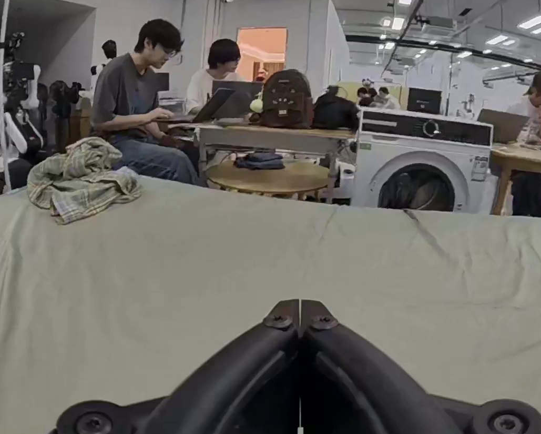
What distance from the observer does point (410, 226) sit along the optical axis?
0.68 m

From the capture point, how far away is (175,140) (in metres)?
1.56

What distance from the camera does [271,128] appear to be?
123.7cm

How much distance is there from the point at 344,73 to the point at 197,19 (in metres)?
3.87

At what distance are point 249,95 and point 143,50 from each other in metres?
0.62

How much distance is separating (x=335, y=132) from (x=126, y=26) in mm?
4977

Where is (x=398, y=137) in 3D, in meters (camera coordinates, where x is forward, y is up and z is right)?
(1.049, 0.299, 0.494)

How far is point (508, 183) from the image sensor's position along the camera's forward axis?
39.57 inches

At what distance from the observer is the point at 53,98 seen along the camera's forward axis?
3.53 metres

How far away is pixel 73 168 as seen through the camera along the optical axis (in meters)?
0.72

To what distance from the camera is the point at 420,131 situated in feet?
3.34

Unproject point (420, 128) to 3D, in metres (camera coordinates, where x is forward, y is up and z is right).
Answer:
(1.016, 0.328, 0.579)

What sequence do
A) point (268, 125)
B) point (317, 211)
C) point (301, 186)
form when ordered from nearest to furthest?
point (317, 211), point (268, 125), point (301, 186)

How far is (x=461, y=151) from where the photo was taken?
39.12 inches

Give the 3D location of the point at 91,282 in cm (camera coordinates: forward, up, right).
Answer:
(43.3, -11.4, -29.2)

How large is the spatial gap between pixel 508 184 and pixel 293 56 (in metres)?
5.41

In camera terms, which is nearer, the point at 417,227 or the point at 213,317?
the point at 213,317

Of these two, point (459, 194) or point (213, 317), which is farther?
point (459, 194)

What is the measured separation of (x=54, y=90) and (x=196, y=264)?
4.76m

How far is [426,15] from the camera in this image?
578.9 centimetres

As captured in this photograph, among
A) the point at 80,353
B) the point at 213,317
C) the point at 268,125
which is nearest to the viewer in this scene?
the point at 80,353

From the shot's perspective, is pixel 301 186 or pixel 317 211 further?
pixel 301 186

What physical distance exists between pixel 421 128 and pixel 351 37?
7.04 meters
